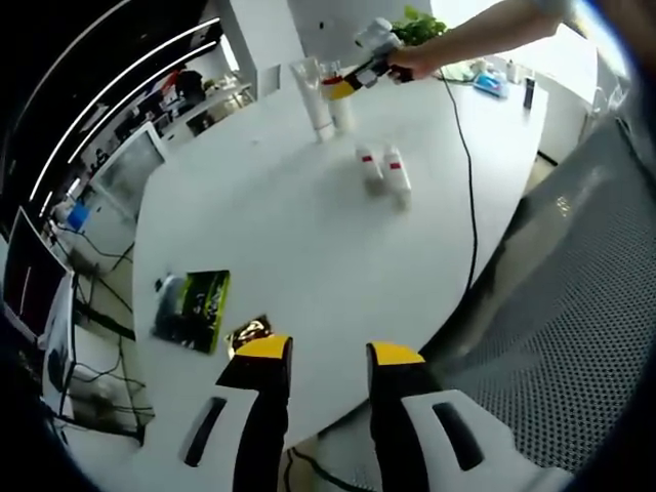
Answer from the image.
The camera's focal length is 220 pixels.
Q: Say which is more distant from the camera: the green packet at column 195, row 308 or the tube at column 312, row 94. Reply in plain English.
A: The farther one is the tube.
Q: For this image, is the held bottle at column 342, row 109 less than 74 cm away from the camera? Write 1 for yes and 0 for no.
A: 1
Q: So how far away from us is the small gold packet at column 249, row 332 in this picture? Reply in plain English.
A: I'd estimate 21.9 cm.
